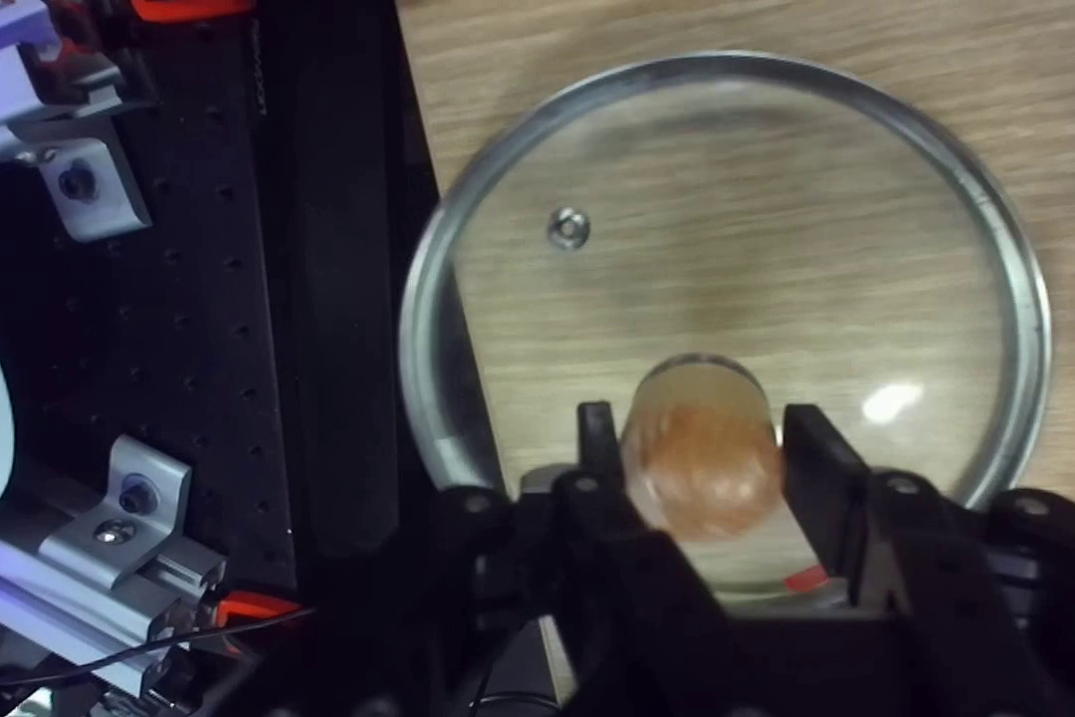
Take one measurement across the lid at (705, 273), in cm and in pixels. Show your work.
True size ≈ 17.5 cm
Endpoints: (414, 264), (1042, 284)
Size in the image = √((1042 − 414)² + (284 − 264)²) = 628 px
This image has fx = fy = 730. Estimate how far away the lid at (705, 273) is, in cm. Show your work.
Distance = focal length × true size / size in the image = 730 × 17.5 / 628 = 20.3 cm
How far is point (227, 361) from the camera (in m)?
0.286
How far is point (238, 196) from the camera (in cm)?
25.7
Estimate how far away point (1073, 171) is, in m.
0.183
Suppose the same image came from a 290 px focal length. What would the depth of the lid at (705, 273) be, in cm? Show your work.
Distance = focal length × true size / size in the image = 290 × 17.5 / 628 = 8.1 cm
